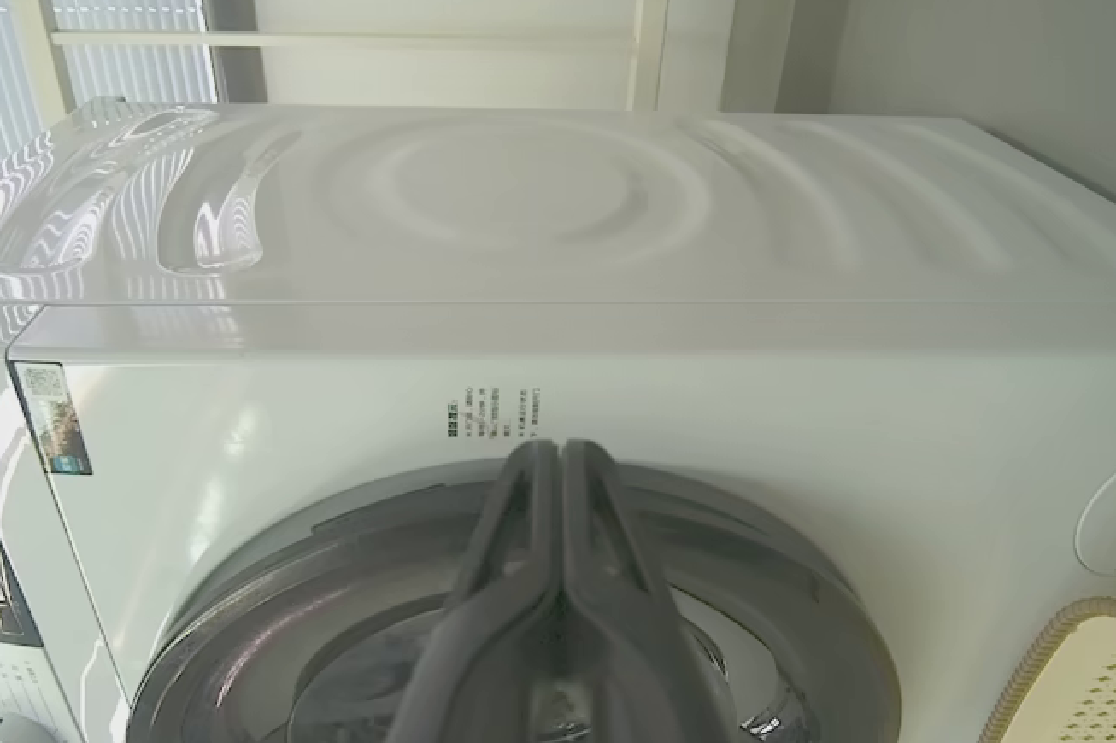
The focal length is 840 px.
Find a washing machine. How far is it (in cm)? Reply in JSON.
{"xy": [176, 378], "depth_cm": 40.9}
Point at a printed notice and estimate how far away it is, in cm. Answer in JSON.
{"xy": [496, 412], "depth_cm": 42.3}
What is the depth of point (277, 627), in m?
0.447
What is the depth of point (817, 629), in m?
0.462
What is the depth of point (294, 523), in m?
0.450
